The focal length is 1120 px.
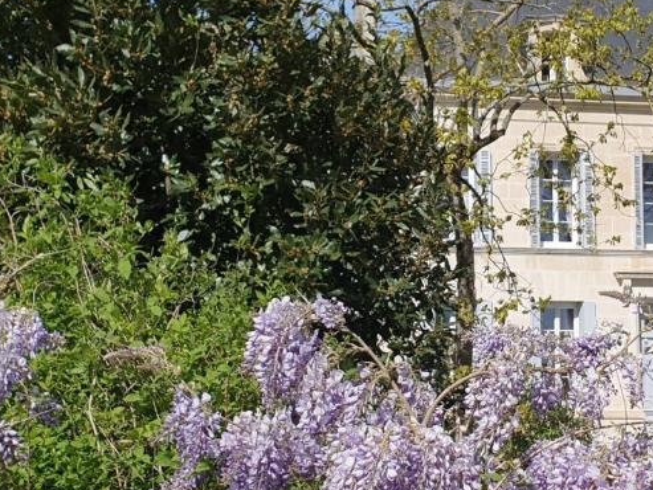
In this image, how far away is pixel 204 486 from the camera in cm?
335

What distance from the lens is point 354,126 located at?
5.95 metres

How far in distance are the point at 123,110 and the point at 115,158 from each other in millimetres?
413

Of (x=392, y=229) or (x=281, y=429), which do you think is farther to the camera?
(x=392, y=229)

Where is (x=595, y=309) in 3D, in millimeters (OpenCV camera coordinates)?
(5088, 1220, 20920)

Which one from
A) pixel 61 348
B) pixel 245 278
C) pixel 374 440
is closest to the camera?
pixel 374 440

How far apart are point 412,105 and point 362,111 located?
0.79 metres

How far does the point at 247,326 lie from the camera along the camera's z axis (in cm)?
419

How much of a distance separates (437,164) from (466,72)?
297 centimetres

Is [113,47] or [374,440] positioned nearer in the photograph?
[374,440]

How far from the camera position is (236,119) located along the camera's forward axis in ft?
18.6

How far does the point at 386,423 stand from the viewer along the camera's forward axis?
2797 mm

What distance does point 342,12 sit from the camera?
646cm

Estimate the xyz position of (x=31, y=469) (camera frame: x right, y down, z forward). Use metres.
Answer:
(-0.92, 0.70, 3.61)

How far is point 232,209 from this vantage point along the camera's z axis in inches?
223

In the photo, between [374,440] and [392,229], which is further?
[392,229]

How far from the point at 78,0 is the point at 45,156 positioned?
92 cm

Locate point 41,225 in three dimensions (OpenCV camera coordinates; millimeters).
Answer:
(-1171, -80, 4781)

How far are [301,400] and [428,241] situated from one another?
304cm

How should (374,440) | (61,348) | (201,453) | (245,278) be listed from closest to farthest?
(374,440), (201,453), (61,348), (245,278)

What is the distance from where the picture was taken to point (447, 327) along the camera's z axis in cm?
624

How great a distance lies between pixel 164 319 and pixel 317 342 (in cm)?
142

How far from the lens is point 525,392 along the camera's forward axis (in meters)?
3.15
